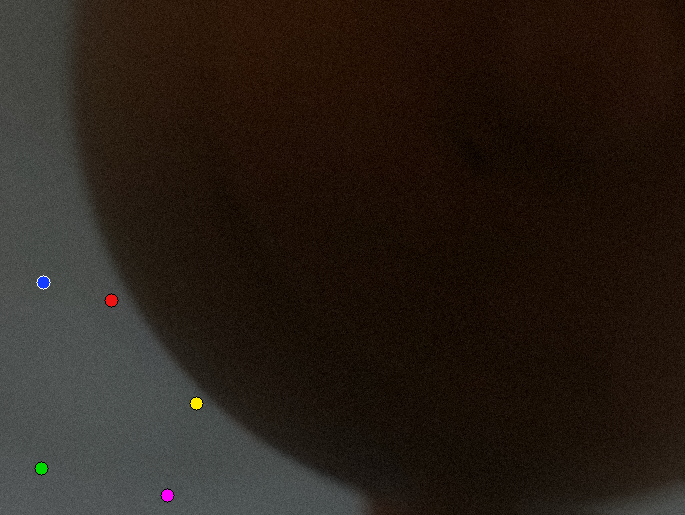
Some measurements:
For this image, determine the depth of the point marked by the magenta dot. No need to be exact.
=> 195 mm.
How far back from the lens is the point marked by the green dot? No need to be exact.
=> 195 mm.
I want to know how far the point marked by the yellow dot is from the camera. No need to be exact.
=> 194 mm.
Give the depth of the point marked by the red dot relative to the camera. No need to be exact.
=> 192 mm.
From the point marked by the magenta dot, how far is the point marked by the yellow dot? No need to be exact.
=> 14 mm.
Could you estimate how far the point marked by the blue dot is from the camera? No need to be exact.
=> 192 mm.
